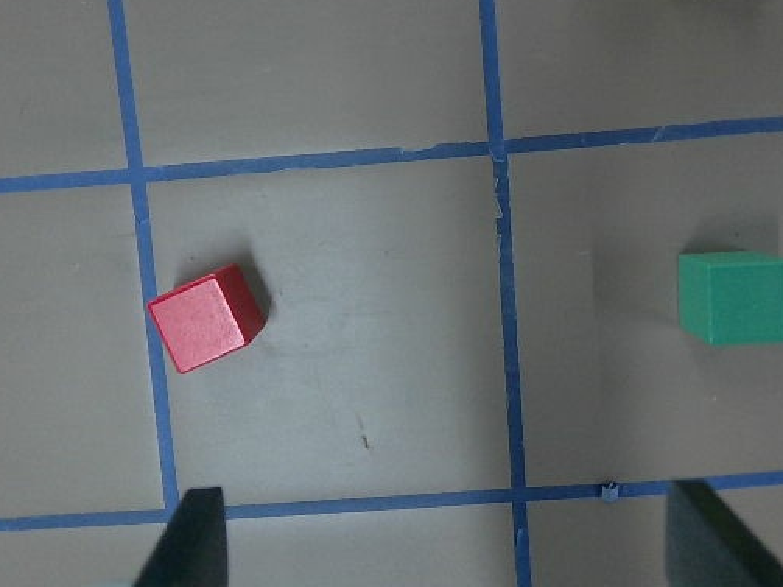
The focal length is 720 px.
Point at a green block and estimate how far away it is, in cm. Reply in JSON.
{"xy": [733, 299], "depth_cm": 42.7}
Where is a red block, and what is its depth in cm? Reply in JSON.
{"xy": [206, 316], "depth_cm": 44.0}
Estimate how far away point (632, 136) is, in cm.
46.8
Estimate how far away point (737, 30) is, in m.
0.459
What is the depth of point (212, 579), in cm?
13.5
